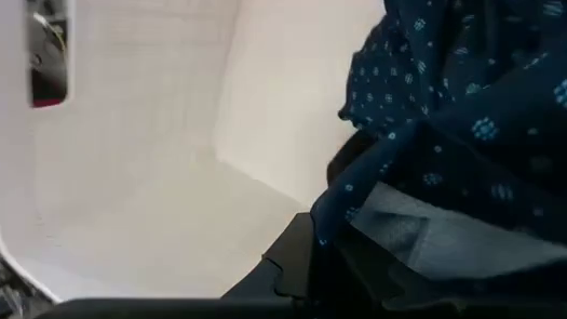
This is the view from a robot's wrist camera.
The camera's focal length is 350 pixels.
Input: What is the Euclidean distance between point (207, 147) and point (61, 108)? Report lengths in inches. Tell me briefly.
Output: Just about 6.1 inches.
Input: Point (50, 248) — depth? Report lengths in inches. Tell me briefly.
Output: Approximately 9.8 inches.
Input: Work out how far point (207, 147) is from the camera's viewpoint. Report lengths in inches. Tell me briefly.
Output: About 14.9 inches.
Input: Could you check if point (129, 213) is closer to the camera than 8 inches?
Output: no
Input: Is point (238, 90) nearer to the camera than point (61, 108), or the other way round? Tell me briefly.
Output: That would be point (61, 108).
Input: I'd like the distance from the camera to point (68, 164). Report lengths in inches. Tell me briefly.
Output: 10.5 inches.
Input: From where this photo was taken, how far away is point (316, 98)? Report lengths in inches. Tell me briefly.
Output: Roughly 11.9 inches.
